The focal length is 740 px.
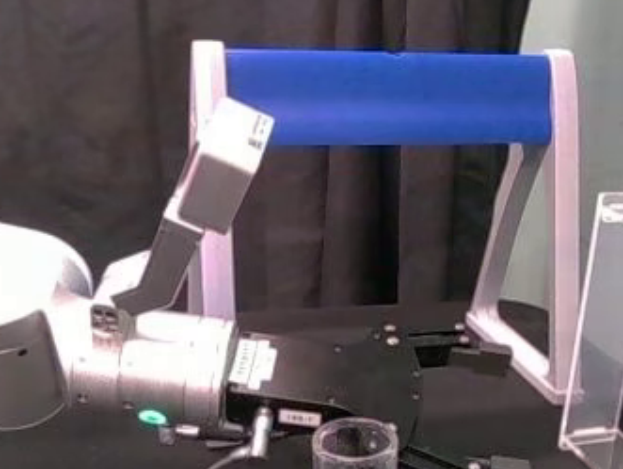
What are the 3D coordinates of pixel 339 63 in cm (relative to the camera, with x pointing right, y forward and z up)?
(2.1, 55.6, 12.8)

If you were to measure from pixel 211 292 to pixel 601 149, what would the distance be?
0.875 meters

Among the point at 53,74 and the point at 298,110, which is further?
the point at 53,74

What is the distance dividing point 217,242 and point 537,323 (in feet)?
1.296

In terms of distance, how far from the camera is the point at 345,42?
1077mm

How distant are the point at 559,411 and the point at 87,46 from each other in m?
0.924

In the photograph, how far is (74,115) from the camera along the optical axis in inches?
47.91

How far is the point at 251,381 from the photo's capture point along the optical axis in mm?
376

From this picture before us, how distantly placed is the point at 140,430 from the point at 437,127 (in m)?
0.327

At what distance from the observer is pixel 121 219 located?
1264mm

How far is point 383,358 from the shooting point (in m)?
0.396

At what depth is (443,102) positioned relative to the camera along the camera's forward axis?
57.9 centimetres

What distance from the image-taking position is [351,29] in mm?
1070

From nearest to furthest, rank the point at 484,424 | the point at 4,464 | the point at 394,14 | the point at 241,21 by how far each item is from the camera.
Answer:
the point at 4,464, the point at 484,424, the point at 394,14, the point at 241,21

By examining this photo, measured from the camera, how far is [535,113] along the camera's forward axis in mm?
601

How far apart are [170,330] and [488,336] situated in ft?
1.421

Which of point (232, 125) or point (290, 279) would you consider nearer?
point (232, 125)

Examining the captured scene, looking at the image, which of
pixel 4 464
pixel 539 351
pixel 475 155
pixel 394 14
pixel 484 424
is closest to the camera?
pixel 4 464

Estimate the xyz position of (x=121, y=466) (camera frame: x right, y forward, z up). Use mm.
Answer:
(-133, 516, -163)

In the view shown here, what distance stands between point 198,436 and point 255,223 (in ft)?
2.727

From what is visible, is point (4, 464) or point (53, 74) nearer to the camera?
point (4, 464)

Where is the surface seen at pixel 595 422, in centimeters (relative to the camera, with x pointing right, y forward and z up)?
(21.5, 55.8, -14.3)

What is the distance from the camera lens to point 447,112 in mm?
580
